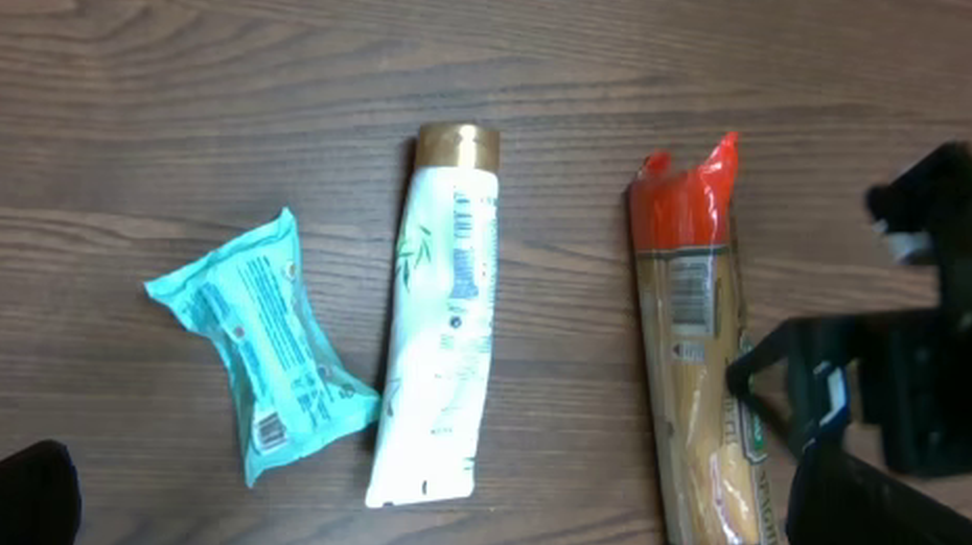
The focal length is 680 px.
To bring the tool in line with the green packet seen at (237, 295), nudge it left.
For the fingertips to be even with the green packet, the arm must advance 23.2 centimeters.
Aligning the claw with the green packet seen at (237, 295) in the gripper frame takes 9.5 centimeters left and 10.7 centimeters down.
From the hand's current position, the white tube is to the right.
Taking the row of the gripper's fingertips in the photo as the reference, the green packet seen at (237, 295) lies above it.
